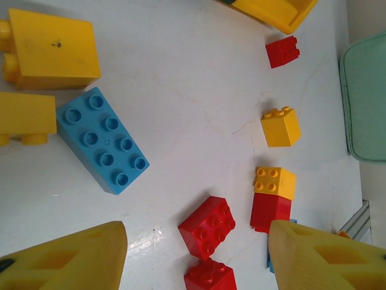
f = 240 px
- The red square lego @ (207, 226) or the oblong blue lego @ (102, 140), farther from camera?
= red square lego
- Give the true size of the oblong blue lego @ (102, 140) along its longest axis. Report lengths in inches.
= 2.4
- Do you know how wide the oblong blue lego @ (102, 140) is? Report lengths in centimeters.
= 3.4
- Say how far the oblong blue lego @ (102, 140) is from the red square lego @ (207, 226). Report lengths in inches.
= 4.5
